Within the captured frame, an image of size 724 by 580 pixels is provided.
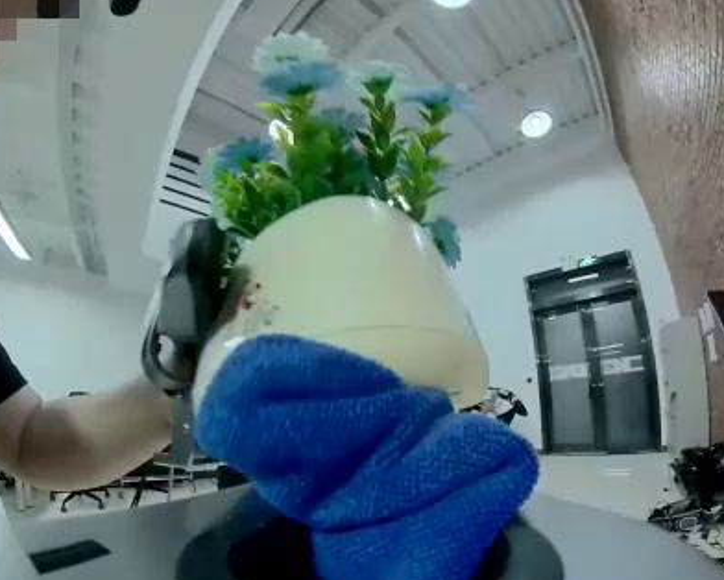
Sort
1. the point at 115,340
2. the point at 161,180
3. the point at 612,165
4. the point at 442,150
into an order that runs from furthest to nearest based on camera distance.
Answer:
the point at 442,150, the point at 612,165, the point at 115,340, the point at 161,180

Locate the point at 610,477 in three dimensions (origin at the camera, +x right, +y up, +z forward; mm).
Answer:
(3088, -2207, 2203)

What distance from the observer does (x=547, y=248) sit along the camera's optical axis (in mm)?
4646

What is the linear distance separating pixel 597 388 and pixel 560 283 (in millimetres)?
1961

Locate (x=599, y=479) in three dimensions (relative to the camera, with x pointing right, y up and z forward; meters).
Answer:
(2.925, -2.220, 2.240)

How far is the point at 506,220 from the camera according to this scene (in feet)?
17.567

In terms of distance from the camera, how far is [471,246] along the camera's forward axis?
19.062ft

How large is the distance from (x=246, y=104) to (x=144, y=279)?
366.2 cm

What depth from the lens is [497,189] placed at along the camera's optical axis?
5.610 metres

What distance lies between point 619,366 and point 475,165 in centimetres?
505.8

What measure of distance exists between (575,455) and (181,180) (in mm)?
7145

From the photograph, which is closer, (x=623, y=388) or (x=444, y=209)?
(x=623, y=388)

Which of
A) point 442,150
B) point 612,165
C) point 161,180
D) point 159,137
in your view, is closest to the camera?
point 159,137

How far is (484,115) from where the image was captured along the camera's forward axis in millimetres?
4748

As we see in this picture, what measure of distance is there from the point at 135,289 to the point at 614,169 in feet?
25.976

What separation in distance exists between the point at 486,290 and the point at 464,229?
5.051 feet

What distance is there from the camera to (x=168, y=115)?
1.186 meters

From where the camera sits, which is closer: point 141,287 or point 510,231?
point 141,287

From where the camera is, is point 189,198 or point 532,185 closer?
point 189,198

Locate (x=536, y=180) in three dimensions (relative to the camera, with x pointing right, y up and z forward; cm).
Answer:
(349.7, 234.2, 501.4)

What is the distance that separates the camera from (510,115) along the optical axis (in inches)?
183.01

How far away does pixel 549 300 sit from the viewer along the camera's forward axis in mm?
4486

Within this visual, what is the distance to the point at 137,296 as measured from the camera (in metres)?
3.347
